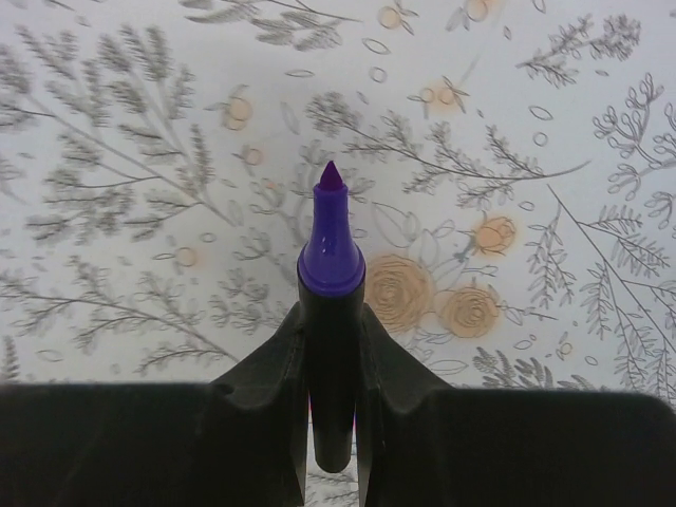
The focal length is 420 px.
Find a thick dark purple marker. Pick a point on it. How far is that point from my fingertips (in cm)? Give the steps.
Where the fingertips would meet: at (334, 311), depth ≈ 14.9 cm
Thick dark purple marker: at (332, 266), depth ≈ 9.5 cm
Ahead = object depth - fingertip depth = 9.5 - 14.9 = -5.4 cm
Right of the fingertips ≈ 0.0 cm
Down from the fingertips ≈ -1.7 cm
Distance = √(ahead² + right² + down²) = √((-5.4)² + 0.0² + (-1.7)²) = 5.7 cm
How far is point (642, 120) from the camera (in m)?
0.188
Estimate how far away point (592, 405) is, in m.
0.034
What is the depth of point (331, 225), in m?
0.093
